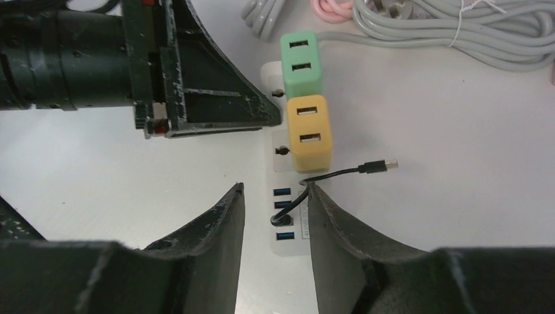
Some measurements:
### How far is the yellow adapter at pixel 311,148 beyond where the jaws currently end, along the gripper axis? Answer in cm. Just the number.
2.7

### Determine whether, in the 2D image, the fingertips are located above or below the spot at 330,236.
above

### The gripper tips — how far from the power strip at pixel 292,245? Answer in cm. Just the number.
8.9

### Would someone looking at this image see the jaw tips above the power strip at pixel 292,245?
yes

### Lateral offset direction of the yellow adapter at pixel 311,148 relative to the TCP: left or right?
right

